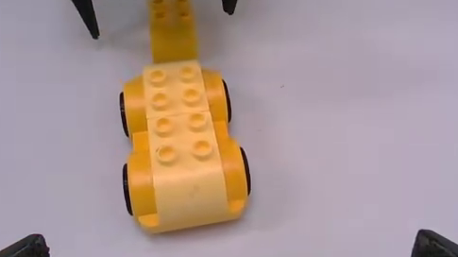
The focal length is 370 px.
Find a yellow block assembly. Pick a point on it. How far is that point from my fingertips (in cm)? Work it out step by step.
Where the fingertips would meet: at (231, 253), depth ≈ 9.5 cm
Yellow block assembly: at (186, 177), depth ≈ 16.6 cm
Ahead = object depth − fingertip depth = 16.6 − 9.5 = 7.1 cm
Right of the fingertips ≈ -2.0 cm
Down from the fingertips ≈ -0.8 cm
Straight-line distance = √(ahead² + right² + down²) = √(7.1² + (-2.0)² + (-0.8)²) = 7.4 cm
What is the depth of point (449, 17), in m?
0.306
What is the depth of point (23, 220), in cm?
18.9
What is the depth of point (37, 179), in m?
0.203
